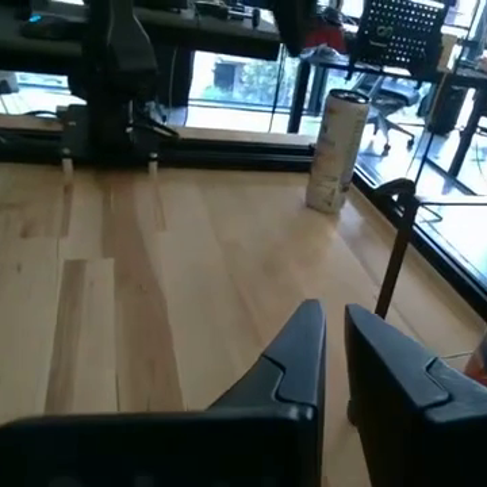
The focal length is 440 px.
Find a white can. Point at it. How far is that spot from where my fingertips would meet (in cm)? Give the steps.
Where the fingertips would meet: at (345, 319), depth ≈ 10.9 cm
White can: at (346, 103), depth ≈ 53.7 cm
Forward = object depth - fingertip depth = 53.7 - 10.9 = 42.8 cm
Right of the fingertips ≈ 4.3 cm
Down from the fingertips ≈ -19.1 cm
Total distance = √(forward² + right² + down²) = √(42.8² + 4.3² + (-19.1)²) = 47.1 cm
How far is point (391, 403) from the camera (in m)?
0.069
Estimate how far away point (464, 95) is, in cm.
359.0
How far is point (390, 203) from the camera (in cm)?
65.4
